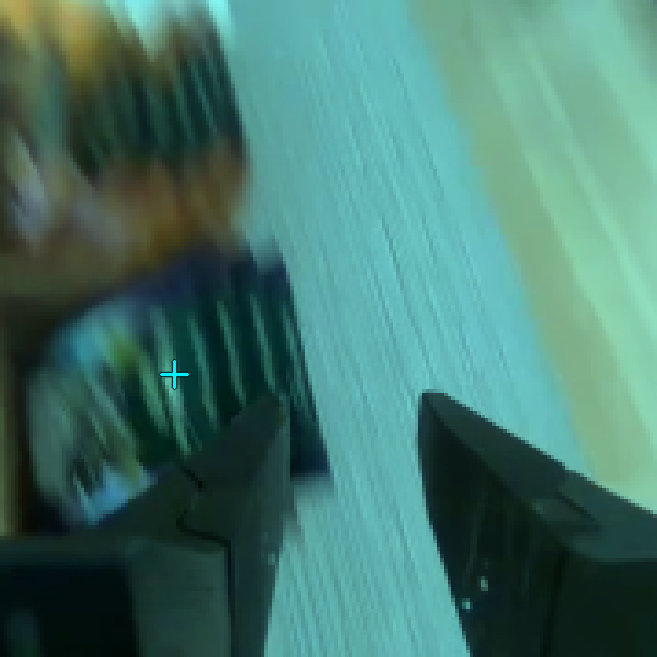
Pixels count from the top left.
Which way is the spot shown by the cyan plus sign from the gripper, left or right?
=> left
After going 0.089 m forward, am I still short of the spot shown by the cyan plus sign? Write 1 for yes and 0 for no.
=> 0
